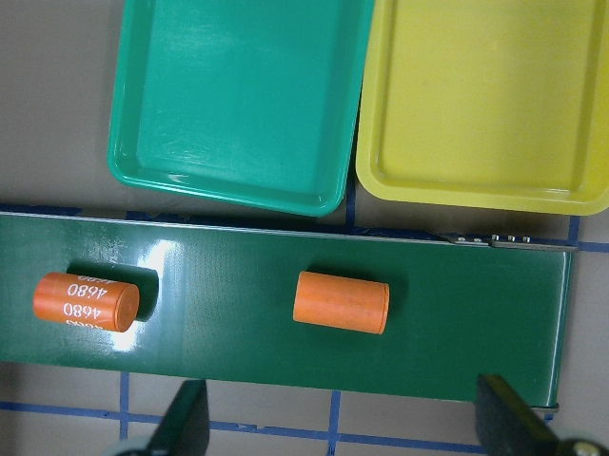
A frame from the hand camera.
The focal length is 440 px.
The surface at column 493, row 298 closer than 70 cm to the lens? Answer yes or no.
Yes
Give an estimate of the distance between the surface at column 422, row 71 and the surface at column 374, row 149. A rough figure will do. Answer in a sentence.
It's about 10 cm.
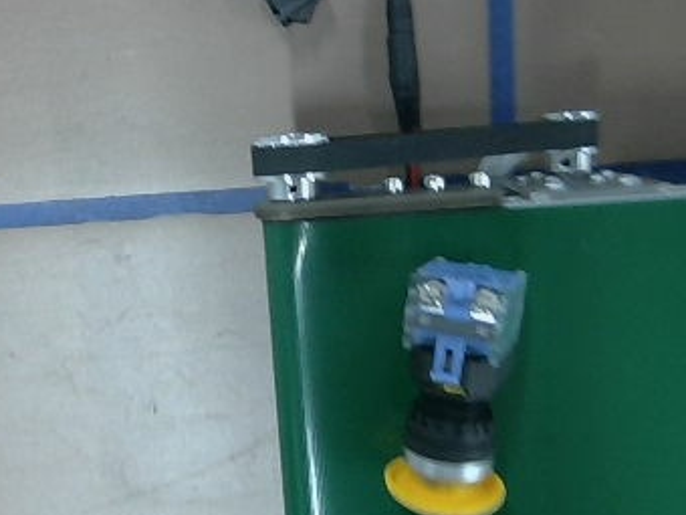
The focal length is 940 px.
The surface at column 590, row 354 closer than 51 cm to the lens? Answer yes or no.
Yes
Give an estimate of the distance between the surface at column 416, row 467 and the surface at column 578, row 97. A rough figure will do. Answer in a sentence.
It's about 16 cm.
